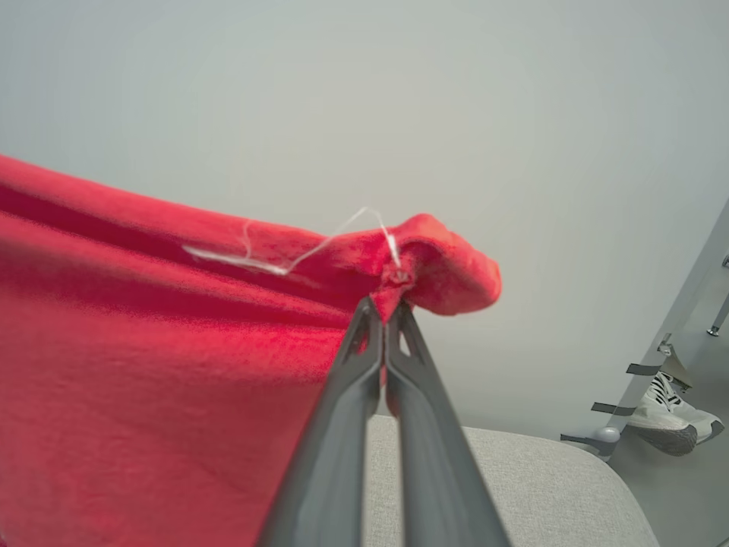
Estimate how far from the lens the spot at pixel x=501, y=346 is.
22.9 inches
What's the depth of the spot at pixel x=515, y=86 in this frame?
15.7 inches
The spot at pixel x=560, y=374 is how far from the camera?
23.0 inches
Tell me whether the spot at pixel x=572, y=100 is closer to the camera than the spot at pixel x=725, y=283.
Yes
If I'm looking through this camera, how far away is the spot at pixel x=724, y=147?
14.7 inches
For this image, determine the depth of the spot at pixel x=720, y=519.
29.6 inches
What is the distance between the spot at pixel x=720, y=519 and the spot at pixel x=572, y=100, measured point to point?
38.3 inches
